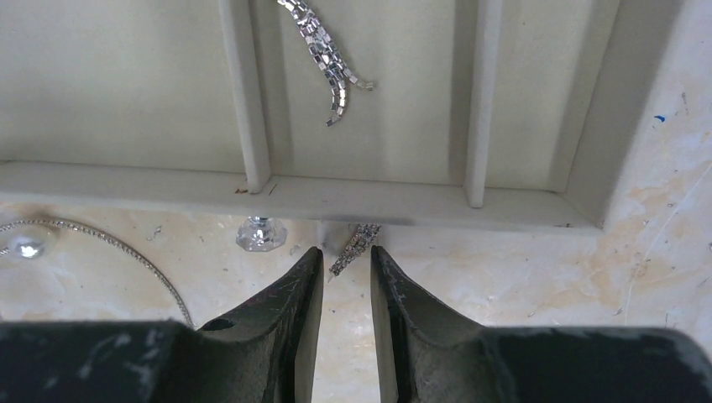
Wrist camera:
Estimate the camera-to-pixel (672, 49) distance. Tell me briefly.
It's 8.8 centimeters away.
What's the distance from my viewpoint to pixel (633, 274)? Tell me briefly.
Its depth is about 14.8 centimeters.
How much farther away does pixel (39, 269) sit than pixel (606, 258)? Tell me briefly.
Around 2.7 centimeters deeper.
